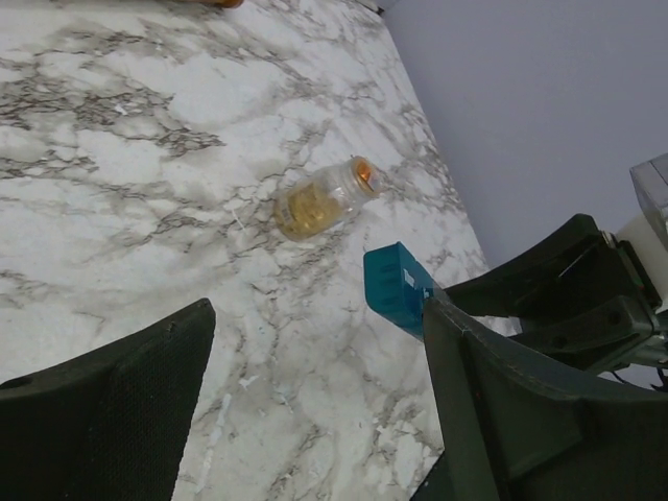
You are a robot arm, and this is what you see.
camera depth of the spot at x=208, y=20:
412 millimeters.
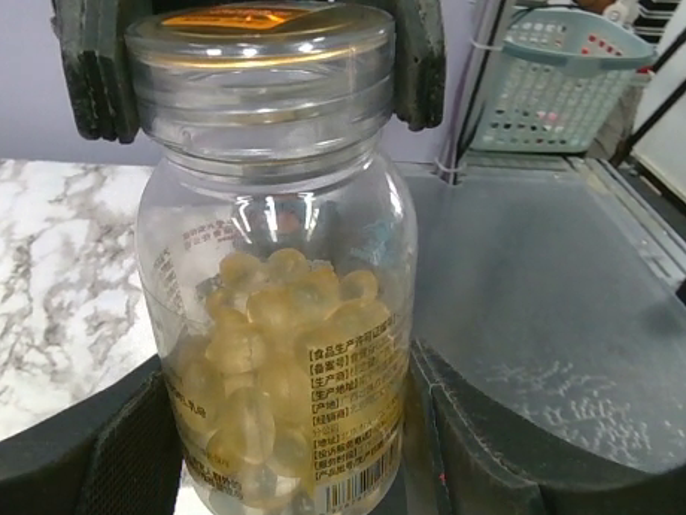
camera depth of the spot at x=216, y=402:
104 millimeters.
